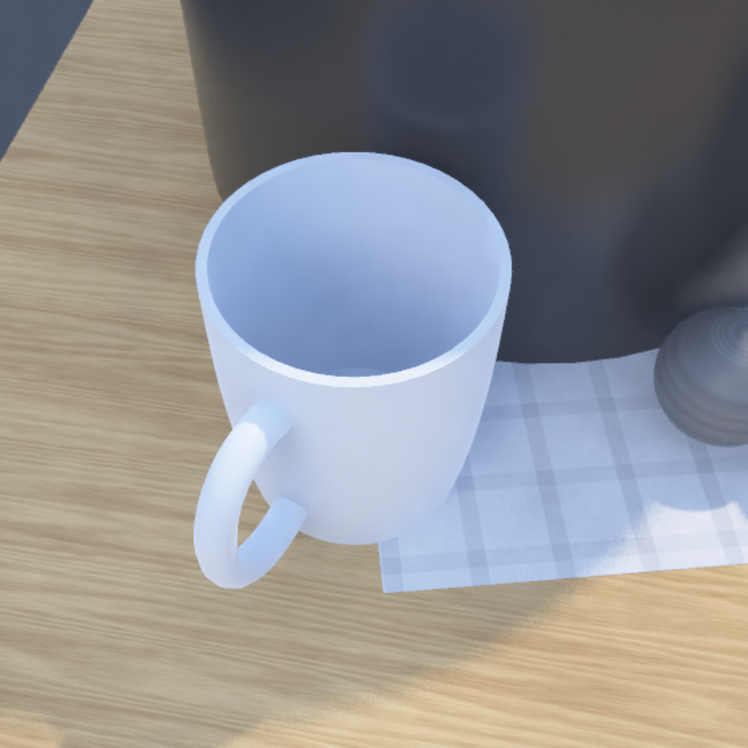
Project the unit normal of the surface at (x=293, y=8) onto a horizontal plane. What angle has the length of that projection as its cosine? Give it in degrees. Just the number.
1
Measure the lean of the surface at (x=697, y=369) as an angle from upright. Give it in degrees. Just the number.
41
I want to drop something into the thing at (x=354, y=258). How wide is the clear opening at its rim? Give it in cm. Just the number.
7.0
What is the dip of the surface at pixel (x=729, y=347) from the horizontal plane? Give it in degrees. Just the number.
21
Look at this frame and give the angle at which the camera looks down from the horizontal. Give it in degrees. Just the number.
54
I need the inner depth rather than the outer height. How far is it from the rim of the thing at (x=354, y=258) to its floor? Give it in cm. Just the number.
8.6
